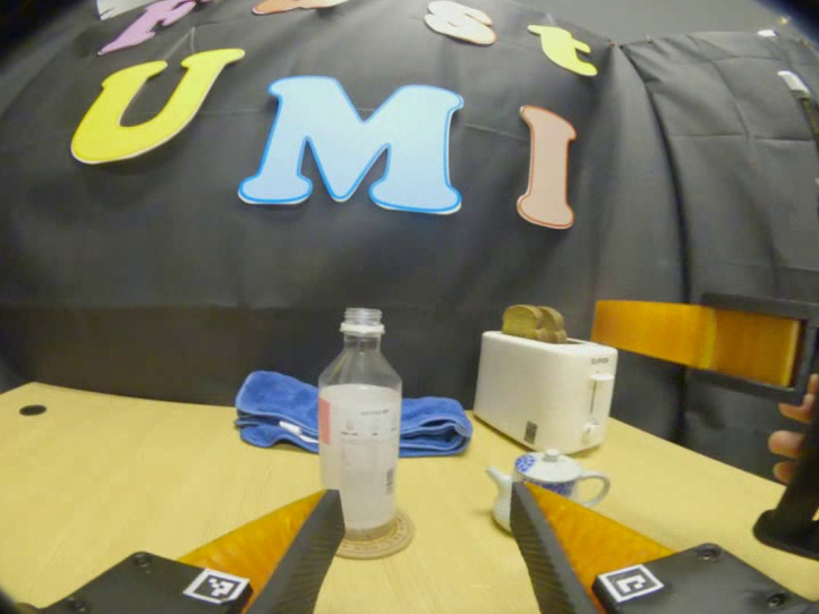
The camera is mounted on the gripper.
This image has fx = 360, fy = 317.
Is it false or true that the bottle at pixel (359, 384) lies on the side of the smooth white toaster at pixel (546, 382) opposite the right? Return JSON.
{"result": "true"}

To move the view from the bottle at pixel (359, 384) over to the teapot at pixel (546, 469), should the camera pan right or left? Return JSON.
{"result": "right"}

